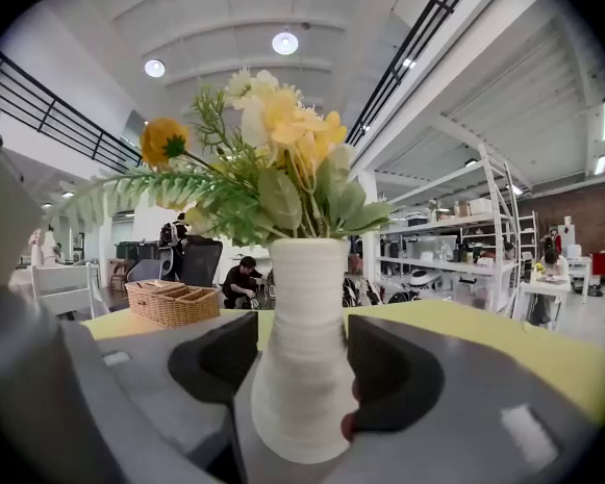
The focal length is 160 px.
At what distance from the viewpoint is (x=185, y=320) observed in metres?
0.319

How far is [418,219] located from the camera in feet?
5.397

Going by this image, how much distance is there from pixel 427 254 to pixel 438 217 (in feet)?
1.519

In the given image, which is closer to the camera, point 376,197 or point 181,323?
point 181,323

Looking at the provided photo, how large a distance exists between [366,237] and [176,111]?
753.3 centimetres

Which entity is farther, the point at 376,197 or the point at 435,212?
the point at 376,197

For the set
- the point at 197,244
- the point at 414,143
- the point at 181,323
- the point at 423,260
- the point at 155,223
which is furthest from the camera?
the point at 155,223

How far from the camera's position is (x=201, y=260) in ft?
4.155

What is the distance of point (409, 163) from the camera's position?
109.89 inches

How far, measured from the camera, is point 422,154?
239.6 cm

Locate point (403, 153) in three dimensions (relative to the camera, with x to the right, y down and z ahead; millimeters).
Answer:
(1905, -1656, 2445)

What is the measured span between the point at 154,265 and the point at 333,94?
19.645ft

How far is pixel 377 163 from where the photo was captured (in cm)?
245.1

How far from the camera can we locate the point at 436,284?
60.88 inches

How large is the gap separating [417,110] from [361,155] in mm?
1447

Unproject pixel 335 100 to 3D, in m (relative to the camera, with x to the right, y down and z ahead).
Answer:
(1.023, -4.266, 3.746)

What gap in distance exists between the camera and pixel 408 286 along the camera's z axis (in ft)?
5.961

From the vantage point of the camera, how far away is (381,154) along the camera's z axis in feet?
7.055

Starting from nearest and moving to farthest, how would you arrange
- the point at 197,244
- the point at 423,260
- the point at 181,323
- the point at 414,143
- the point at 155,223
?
1. the point at 181,323
2. the point at 197,244
3. the point at 423,260
4. the point at 414,143
5. the point at 155,223

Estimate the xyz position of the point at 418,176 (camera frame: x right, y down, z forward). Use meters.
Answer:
(2.914, -1.638, 3.293)

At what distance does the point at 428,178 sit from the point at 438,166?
2.271ft

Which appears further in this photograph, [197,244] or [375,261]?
[375,261]

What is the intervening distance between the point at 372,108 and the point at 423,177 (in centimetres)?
218.4
